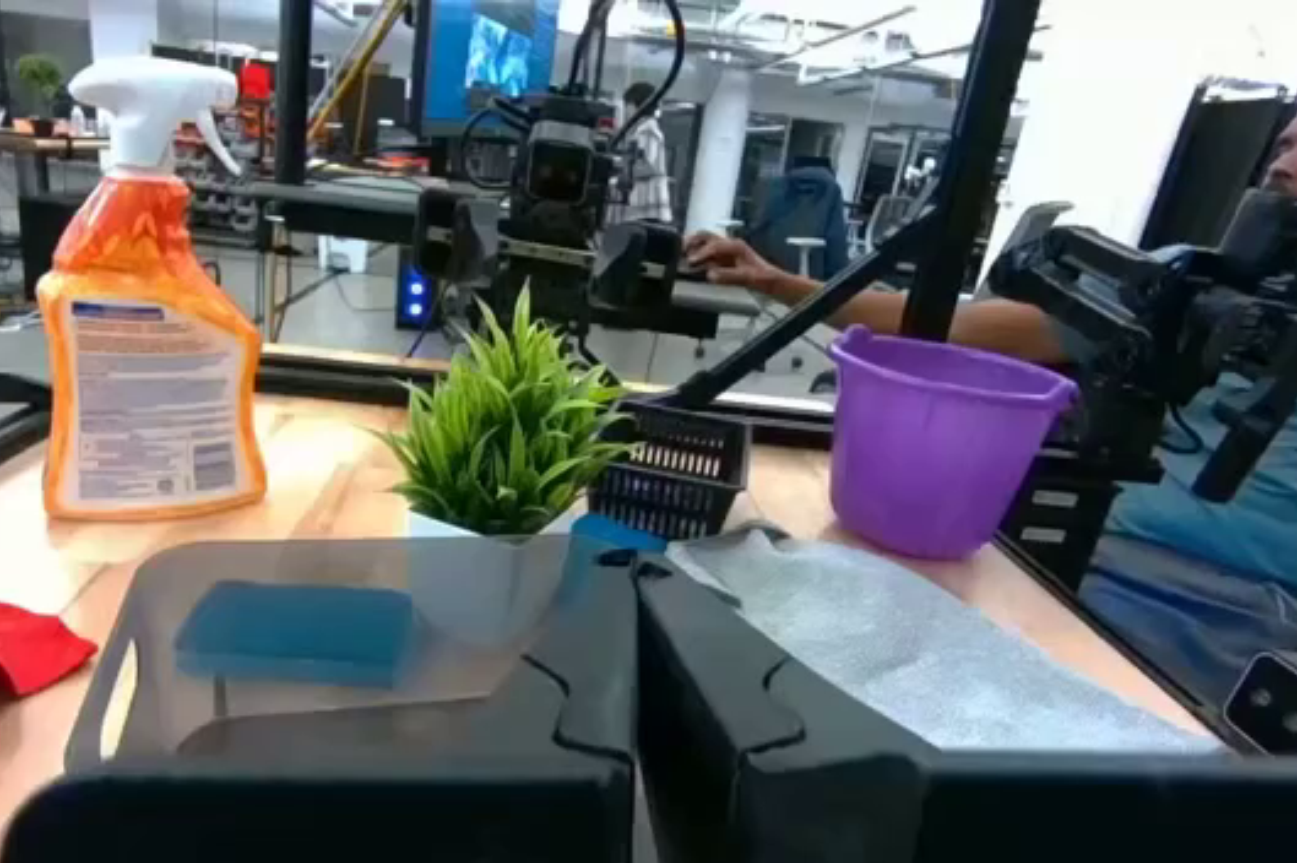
If you read the photo like a line of English text, does the blue sponge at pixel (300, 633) come before or after the middle?
[A] after
[B] before
-> B
If the robot kept only the right half of the image, would the orange spray bottle at pixel (153, 339) still be visible?
[A] yes
[B] no
-> B
If air were blown at the blue sponge from the outside inward toward the photo's middle, which way would the blue sponge be pushed, right or left?
[A] right
[B] left
-> A
Working up from the photo's lower edge, would the orange spray bottle at pixel (153, 339) be met sooner than the blue sponge?
[A] yes
[B] no
-> B
